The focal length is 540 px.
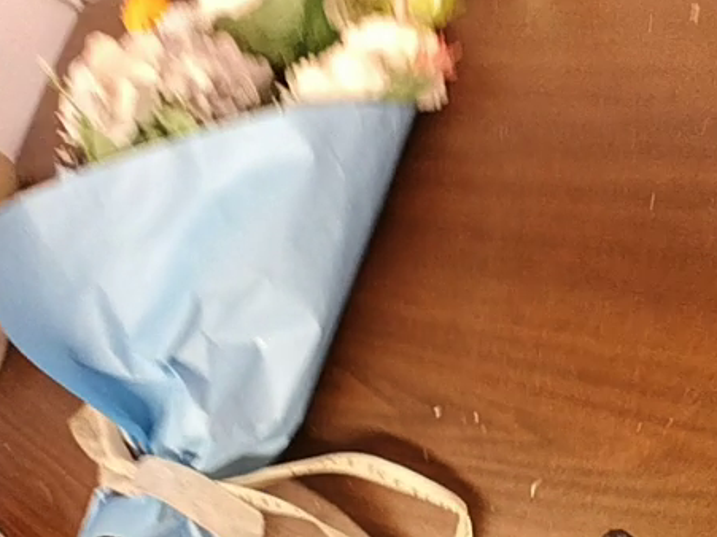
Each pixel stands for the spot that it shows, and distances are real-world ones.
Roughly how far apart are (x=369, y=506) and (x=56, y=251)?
0.23m

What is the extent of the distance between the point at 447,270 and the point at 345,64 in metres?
0.13

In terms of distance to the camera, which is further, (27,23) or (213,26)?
(27,23)

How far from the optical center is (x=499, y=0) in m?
0.34

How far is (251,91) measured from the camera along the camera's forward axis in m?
0.31

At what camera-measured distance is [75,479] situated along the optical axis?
40.7 cm

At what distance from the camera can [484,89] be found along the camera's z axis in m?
0.33

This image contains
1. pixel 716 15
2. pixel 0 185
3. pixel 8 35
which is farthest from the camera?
pixel 8 35

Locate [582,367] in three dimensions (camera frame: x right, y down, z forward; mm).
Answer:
(114, 50, 255)

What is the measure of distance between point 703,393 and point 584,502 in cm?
8.0

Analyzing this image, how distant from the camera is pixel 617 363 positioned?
0.811 feet

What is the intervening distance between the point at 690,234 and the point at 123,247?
0.31 m

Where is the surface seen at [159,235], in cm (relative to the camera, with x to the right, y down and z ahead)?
(-11.0, -1.8, 28.5)

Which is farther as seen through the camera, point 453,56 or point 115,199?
point 453,56

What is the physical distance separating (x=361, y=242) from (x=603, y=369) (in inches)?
5.71

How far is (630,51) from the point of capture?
285mm

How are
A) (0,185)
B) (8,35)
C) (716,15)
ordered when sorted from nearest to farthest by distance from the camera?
(716,15) < (0,185) < (8,35)

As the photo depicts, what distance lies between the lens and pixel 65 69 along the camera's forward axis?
642 millimetres

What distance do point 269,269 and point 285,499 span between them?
0.443 feet

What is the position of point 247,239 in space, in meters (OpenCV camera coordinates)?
(-0.056, -0.015, 0.270)

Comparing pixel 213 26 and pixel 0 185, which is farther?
pixel 0 185

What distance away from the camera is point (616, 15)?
29.5cm

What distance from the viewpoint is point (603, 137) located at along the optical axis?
281mm
